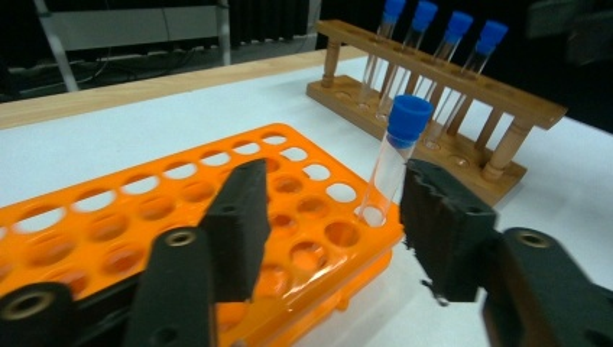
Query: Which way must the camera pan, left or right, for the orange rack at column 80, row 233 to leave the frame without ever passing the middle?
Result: right
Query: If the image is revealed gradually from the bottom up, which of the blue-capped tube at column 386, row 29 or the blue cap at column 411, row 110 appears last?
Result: the blue-capped tube
